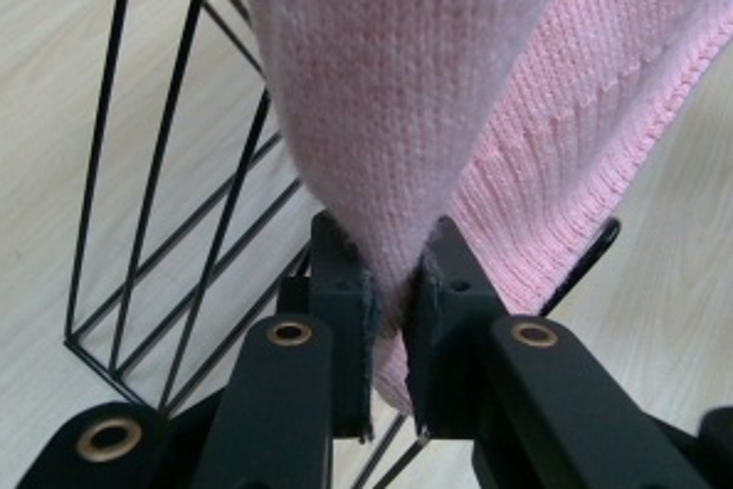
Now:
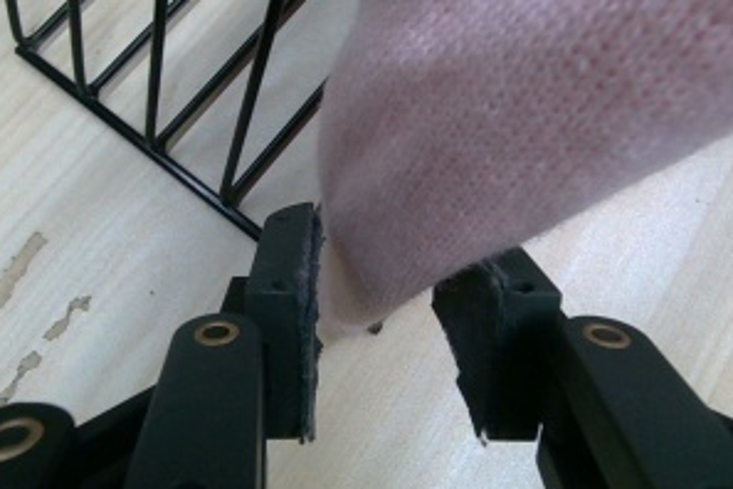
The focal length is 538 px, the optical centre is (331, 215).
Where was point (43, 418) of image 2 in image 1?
on the gripper
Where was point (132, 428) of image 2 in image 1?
on the gripper
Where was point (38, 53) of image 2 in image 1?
[79, 343]
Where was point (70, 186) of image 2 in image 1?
hidden
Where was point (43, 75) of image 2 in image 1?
[81, 361]
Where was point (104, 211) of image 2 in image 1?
hidden
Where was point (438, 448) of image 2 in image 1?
out of view
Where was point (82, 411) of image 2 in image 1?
out of view
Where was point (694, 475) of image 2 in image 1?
on the gripper
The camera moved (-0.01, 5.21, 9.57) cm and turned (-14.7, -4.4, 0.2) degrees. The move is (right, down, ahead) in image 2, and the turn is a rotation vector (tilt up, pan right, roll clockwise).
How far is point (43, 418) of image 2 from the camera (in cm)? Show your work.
Match in image 1: it moves with the camera, so can't triangulate
Depth by eye ~ 5.9 cm
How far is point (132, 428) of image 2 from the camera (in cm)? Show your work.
Match in image 1: it moves with the camera, so can't triangulate
Depth by eye ~ 6.7 cm
